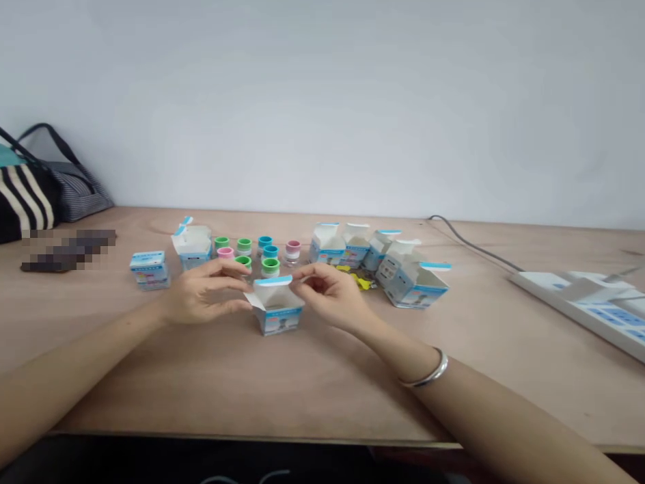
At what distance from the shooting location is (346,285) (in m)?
0.252

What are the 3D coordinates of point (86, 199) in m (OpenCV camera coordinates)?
(-0.583, -0.140, 0.416)

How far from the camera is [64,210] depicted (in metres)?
0.385

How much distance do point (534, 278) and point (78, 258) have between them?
0.900 m

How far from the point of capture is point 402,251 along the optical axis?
413 millimetres

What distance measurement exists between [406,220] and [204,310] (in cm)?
68.7

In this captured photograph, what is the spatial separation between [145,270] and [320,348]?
10.99 inches

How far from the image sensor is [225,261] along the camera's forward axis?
0.781ft

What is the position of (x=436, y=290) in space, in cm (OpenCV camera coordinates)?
(15.1, 8.8, 36.0)

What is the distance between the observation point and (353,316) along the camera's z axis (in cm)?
23.7

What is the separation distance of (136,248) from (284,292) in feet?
1.315

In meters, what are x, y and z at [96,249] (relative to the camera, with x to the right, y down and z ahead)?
(-0.494, 0.024, 0.376)

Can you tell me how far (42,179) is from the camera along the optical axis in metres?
0.330

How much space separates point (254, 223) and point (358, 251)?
271 millimetres

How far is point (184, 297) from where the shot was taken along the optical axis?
20.5 centimetres

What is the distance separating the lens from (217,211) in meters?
0.522

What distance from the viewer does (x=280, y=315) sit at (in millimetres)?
257
